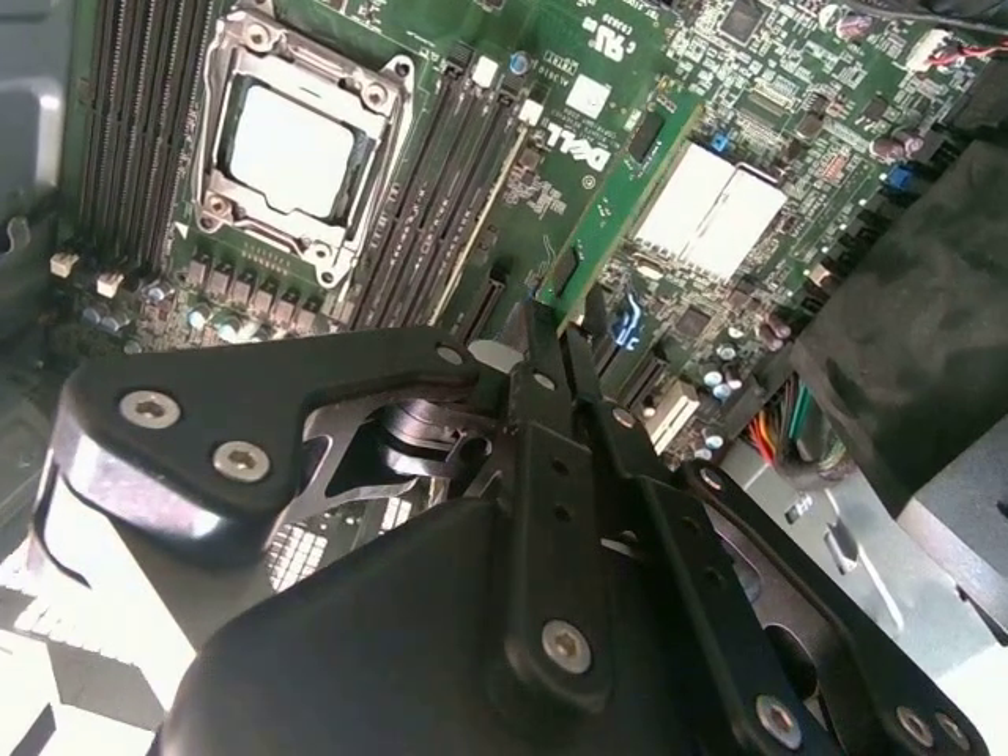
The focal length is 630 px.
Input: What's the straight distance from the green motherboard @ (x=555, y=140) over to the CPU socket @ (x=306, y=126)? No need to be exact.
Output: The CPU socket @ (x=306, y=126) lies at a distance from the green motherboard @ (x=555, y=140) of about 10 cm.
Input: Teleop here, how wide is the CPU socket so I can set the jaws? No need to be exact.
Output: From the image, the width of the CPU socket is estimated at 8 cm.
